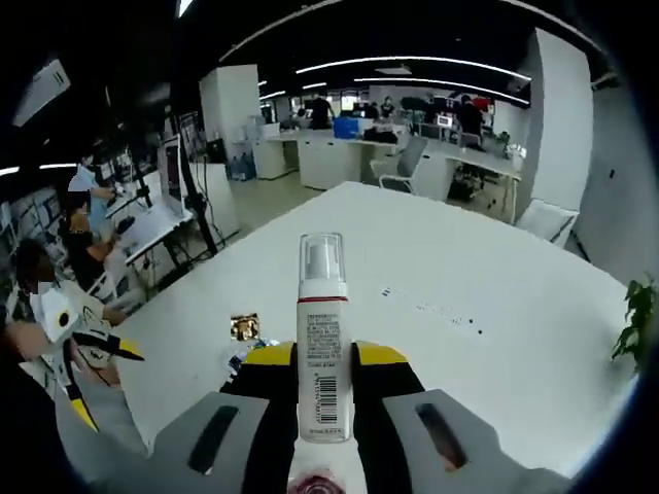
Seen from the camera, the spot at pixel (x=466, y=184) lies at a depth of 2.74 metres.
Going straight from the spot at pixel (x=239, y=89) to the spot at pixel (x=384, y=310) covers 4.73 metres.
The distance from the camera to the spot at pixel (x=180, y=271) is 1.51 metres.
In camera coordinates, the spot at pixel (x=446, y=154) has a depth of 1.79 metres.
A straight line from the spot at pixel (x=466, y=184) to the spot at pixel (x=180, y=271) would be 3.76 metres long.
